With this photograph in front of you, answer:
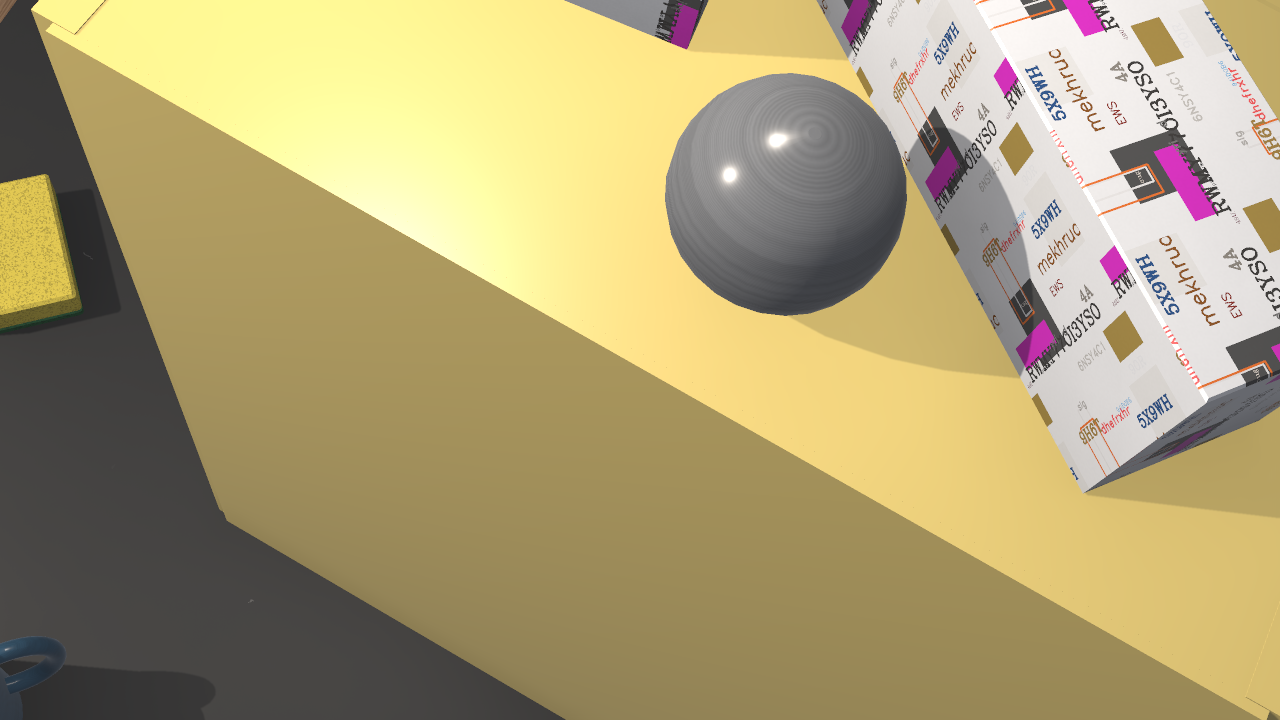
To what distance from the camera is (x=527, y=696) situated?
895mm

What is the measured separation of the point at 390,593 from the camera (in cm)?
84.9

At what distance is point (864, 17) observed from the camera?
0.465 meters

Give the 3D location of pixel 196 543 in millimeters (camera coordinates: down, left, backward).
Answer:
(109, 263, -903)

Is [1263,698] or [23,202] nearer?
[1263,698]

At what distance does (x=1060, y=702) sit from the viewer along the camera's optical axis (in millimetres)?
484

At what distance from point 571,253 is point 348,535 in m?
0.384

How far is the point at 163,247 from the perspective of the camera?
55.5 centimetres

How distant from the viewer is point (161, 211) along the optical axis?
52.5 centimetres

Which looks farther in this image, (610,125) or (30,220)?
(30,220)

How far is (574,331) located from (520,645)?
1.296 feet

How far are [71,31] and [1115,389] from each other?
0.315 m

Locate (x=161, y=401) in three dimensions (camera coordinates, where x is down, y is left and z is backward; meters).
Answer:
(0.025, 0.293, -0.933)

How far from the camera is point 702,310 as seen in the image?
1.454 ft

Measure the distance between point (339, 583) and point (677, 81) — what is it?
1.686 ft

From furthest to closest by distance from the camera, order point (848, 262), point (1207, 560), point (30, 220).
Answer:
point (30, 220), point (1207, 560), point (848, 262)

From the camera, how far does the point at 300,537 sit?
84.6 cm

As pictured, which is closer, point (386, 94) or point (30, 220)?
point (386, 94)

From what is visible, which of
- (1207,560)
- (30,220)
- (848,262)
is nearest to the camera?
(848,262)

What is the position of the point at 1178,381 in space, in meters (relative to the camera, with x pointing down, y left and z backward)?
(0.005, -0.134, -0.378)

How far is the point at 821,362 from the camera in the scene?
0.442 meters

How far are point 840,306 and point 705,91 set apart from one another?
81mm

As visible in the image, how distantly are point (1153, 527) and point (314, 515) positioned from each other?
0.471m
